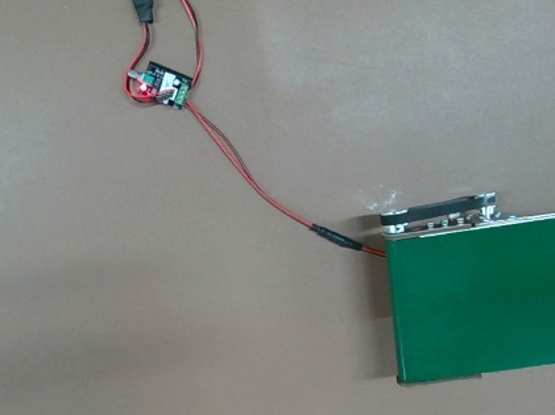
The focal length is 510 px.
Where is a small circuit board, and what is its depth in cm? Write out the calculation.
Location: (170, 86)
Endpoints: (142, 76), (187, 95)
Span in the image = sqrt((187 - 142)^2 + (95 - 76)^2) = 49 px
Physical span: about 5.1 cm
Distance = focal length * physical span / span in the image = 510 * 5.1 / 49 = 53.1 cm
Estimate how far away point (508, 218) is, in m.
0.488
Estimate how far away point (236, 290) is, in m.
0.576
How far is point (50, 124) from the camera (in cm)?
55.1
